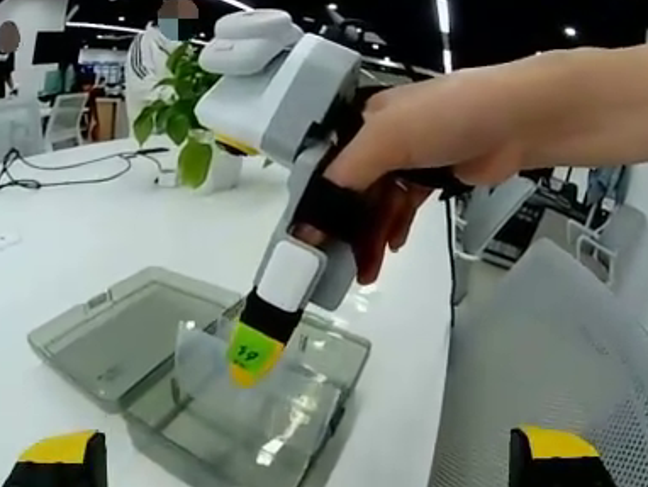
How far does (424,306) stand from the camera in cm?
45.1

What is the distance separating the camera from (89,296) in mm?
316

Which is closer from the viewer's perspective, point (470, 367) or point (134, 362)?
point (134, 362)

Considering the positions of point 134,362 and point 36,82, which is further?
point 36,82

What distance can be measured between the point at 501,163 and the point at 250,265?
0.360 meters

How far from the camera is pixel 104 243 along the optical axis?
425 mm

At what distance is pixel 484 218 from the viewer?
1.424 metres

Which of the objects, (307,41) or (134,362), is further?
(134,362)

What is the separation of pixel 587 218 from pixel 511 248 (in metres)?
0.826

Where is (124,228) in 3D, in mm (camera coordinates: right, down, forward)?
(-300, -29, 482)

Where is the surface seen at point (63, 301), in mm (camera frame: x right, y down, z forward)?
(-270, 54, 296)

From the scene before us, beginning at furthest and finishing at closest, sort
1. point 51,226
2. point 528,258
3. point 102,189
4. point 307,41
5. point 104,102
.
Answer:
point 104,102
point 102,189
point 51,226
point 528,258
point 307,41

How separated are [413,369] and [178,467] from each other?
0.783ft

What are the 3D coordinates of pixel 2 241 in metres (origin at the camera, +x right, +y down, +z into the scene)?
(-0.462, -0.017, 0.361)

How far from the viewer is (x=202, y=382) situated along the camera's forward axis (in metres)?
0.215

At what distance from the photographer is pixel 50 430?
0.167 m

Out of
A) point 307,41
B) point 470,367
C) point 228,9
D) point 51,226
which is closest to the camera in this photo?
point 307,41

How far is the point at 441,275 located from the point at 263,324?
0.453 meters

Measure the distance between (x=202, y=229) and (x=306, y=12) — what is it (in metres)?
5.321

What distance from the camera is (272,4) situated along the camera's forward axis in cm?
439.2

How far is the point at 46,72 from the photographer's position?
247.5 cm

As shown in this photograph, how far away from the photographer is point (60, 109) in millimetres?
2011

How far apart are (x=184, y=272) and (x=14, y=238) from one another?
0.290 meters
